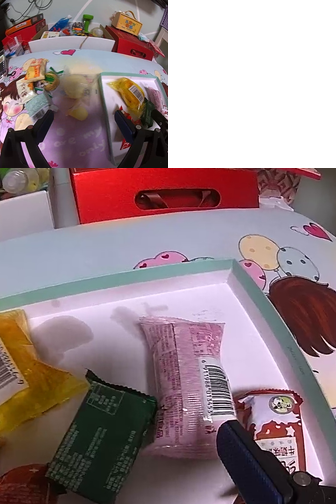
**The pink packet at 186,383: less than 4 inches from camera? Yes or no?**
no

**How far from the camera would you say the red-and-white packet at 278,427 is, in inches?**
6.3 inches

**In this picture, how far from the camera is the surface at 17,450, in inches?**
5.9 inches

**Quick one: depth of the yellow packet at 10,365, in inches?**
5.3 inches

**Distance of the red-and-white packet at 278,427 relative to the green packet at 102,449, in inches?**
4.4 inches

